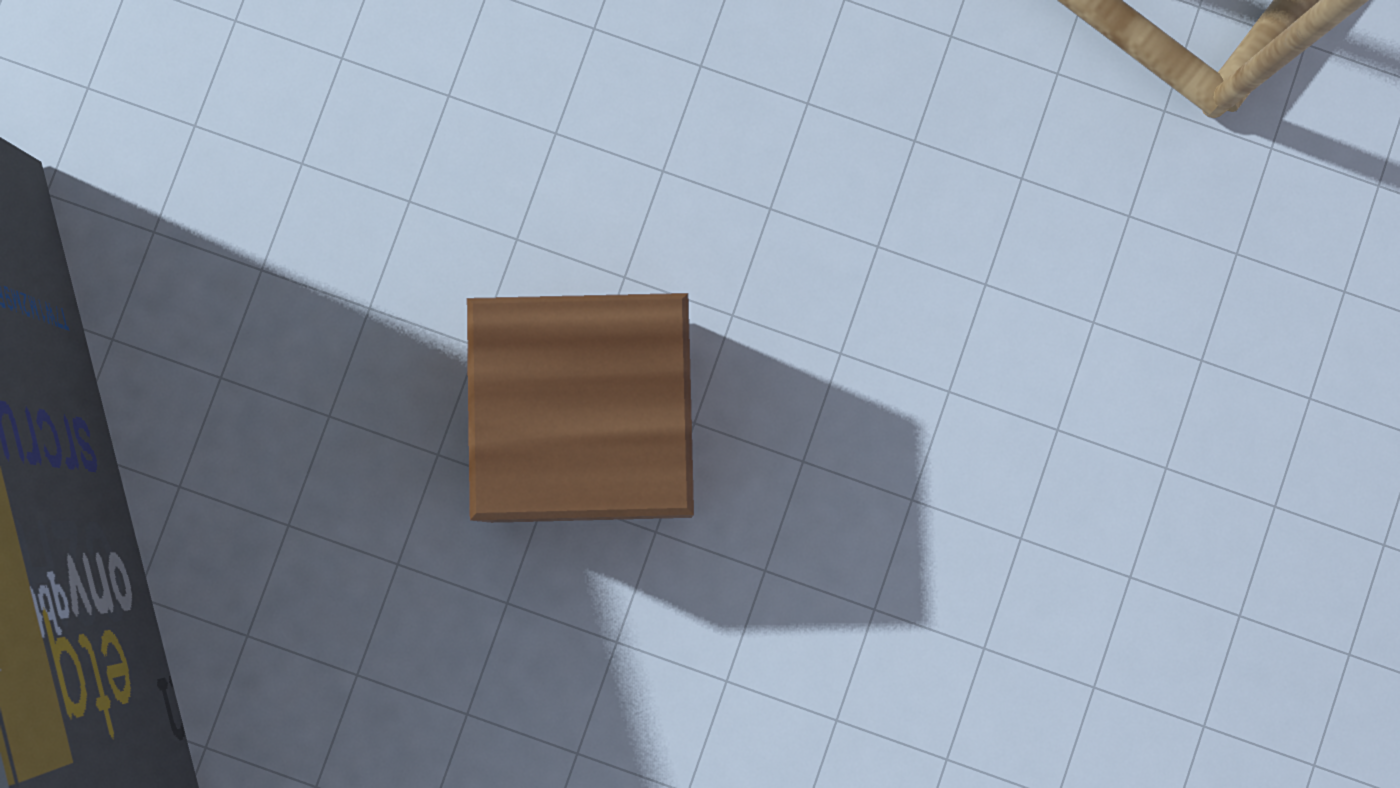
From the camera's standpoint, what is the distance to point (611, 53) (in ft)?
0.844

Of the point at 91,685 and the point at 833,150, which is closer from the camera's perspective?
the point at 91,685

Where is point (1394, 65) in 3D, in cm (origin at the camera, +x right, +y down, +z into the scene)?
(10.2, -4.8, 25.9)

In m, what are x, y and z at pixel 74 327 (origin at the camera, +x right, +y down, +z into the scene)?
(-0.088, -0.009, 0.248)

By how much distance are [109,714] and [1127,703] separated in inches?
5.43

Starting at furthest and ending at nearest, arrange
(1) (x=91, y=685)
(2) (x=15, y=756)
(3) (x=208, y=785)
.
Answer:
(3) (x=208, y=785) > (1) (x=91, y=685) > (2) (x=15, y=756)

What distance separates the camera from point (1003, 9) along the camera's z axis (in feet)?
0.849

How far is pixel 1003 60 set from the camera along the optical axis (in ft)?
0.847

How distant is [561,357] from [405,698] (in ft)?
0.192

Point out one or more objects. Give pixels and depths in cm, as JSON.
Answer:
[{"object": "cube", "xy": [579, 408], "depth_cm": 22.4}]

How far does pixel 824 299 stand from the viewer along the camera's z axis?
25.5 cm

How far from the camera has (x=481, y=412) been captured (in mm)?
224

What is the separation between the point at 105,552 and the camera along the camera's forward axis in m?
0.234

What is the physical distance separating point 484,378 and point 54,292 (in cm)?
6.6

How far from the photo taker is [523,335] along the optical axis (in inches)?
8.86

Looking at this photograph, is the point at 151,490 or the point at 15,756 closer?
the point at 15,756

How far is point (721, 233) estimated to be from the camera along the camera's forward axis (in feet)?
0.838

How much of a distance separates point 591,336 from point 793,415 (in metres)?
0.041
